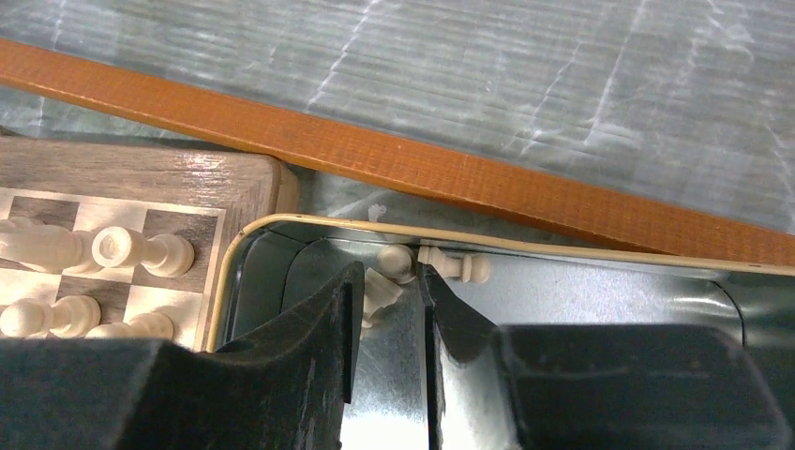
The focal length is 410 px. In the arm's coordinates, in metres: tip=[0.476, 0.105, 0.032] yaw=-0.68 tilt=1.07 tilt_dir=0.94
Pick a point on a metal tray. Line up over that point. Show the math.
Metal tray: at (553, 285)
Where the gripper would land: (390, 274)
Error right in the image ≈ 0.064 m
Error up in the image ≈ -0.004 m
Image right, in the arm's axes = (cos(yaw), sin(yaw)) = (cos(-0.68), sin(-0.68)) = (0.778, -0.629)
Image up, in the arm's axes = (-sin(yaw), cos(yaw)) = (0.629, 0.778)
Move = error right * image right + error up * image up = 0.064 * (0.778, -0.629) + (-0.004) * (0.629, 0.778) = (0.047, -0.043) m
Goal = tip + move = (0.476, 0.105) + (0.047, -0.043) = (0.523, 0.062) m
Distance to move = sqrt(0.047^2 + (-0.043)^2) = 0.064 m
Lined up before moving (within 0.02 m)? 0.064 >= 0.02, so no
